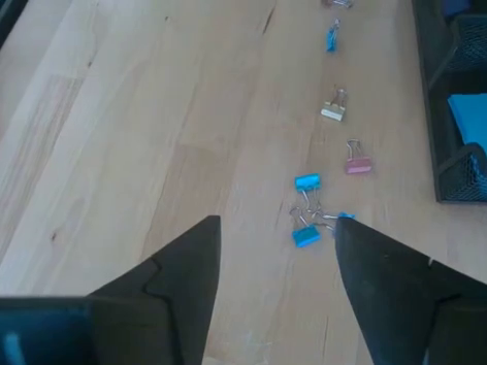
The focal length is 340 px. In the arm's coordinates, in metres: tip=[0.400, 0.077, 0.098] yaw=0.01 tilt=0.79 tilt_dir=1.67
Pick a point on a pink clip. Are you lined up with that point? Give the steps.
Pink clip: at (358, 163)
Where the gripper would land, going straight down: (277, 288)
Offset right in the picture ≈ 0.057 m
Offset up in the picture ≈ 0.079 m
Picture right, in the arm's axes = (cos(yaw), sin(yaw)) = (cos(0.01), sin(0.01)) = (1.000, 0.010)
Picture up, in the arm's axes = (-sin(yaw), cos(yaw)) = (-0.010, 1.000)
Move = offset right * picture right + offset up * picture up = 0.057 * (1.000, 0.010) + 0.079 * (-0.010, 1.000) = (0.056, 0.080) m
New position = tip + move = (0.400, 0.077) + (0.056, 0.080) = (0.456, 0.157) m
Length of the move = sqrt(0.056^2 + 0.080^2) = 0.098 m
Lined up (within 0.02 m)? 0.098 >= 0.02, so no
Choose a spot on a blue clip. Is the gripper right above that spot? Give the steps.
Blue clip: at (331, 39)
Where the gripper would land, going straight down: (277, 288)
Offset right in the picture ≈ 0.049 m
Offset up in the picture ≈ 0.186 m
Picture right, in the arm's axes = (cos(yaw), sin(yaw)) = (cos(0.01), sin(0.01)) = (1.000, 0.010)
Picture up, in the arm's axes = (-sin(yaw), cos(yaw)) = (-0.010, 1.000)
Move = offset right * picture right + offset up * picture up = 0.049 * (1.000, 0.010) + 0.186 * (-0.010, 1.000) = (0.047, 0.186) m
New position = tip + move = (0.400, 0.077) + (0.047, 0.186) = (0.447, 0.263) m
Length of the move = sqrt(0.047^2 + 0.186^2) = 0.192 m
Lined up (within 0.02 m)? 0.192 >= 0.02, so no
